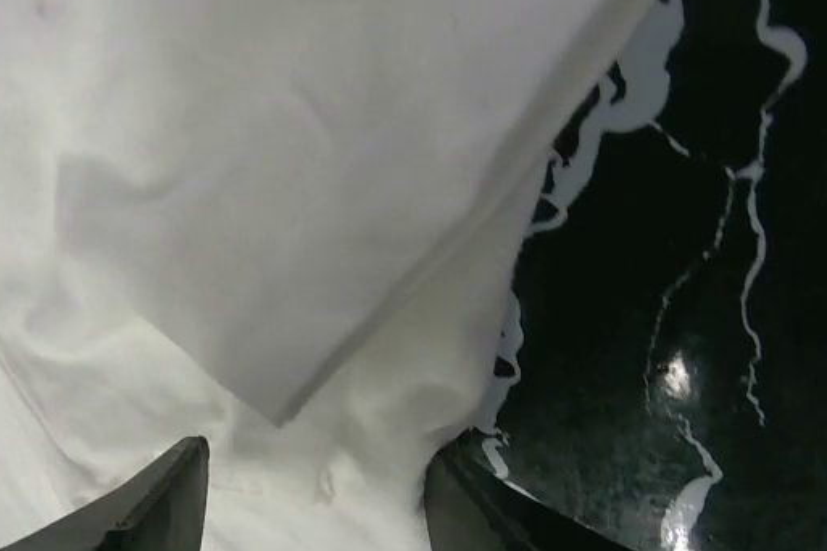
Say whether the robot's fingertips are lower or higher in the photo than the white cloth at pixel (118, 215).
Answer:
lower
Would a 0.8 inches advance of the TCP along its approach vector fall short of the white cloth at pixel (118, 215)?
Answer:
yes
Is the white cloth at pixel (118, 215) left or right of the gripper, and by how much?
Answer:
4.3 centimeters left
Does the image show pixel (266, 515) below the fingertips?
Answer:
yes
